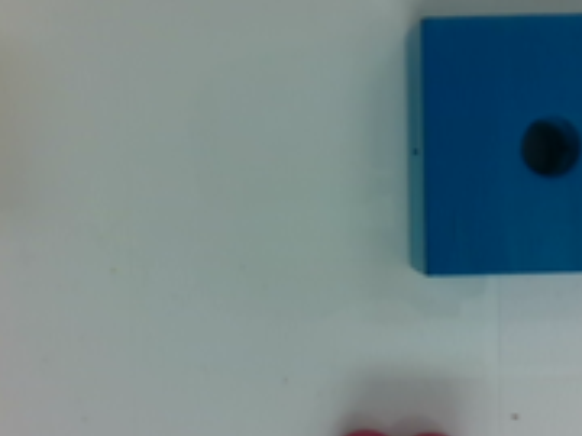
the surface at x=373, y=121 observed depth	295 millimeters
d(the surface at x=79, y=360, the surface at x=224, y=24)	108 millimeters
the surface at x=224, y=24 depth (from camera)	293 millimeters
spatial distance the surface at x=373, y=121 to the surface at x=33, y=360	123 millimeters
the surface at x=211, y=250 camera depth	295 millimeters
